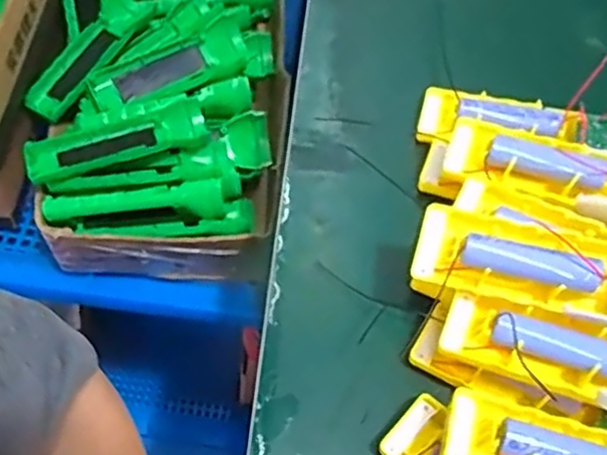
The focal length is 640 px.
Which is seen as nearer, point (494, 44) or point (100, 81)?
point (494, 44)

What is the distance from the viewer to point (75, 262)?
0.595 m

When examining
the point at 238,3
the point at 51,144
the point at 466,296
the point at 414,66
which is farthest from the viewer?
the point at 238,3

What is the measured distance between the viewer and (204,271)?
60.6 cm

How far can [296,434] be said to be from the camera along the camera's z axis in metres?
0.353

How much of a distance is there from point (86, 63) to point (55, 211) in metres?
0.167

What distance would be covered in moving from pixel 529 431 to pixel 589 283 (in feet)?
0.263

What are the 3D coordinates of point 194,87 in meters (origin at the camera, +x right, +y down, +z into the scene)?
(-0.106, -0.132, 0.621)

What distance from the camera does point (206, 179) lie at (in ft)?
1.825

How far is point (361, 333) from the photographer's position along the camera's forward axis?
388mm

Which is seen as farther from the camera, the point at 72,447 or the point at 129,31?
the point at 129,31

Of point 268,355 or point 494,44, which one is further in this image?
point 494,44

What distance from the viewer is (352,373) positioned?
0.375 metres

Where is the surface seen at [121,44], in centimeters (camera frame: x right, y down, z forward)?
(-18.1, -17.9, 63.8)

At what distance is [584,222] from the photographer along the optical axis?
37.7 centimetres

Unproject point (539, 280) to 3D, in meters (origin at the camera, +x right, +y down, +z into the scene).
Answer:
(0.118, 0.028, 0.337)

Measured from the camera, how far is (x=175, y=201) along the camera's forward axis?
55.8 cm

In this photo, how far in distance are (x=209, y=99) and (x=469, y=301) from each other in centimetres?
34.9

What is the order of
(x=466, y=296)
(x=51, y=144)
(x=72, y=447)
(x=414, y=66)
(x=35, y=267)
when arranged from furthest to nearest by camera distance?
(x=35, y=267) → (x=51, y=144) → (x=414, y=66) → (x=466, y=296) → (x=72, y=447)

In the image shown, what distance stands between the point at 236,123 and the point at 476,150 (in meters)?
0.272

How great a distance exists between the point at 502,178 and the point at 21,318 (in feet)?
0.958

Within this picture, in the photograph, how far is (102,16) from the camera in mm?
653

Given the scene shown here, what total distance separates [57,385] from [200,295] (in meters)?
0.386
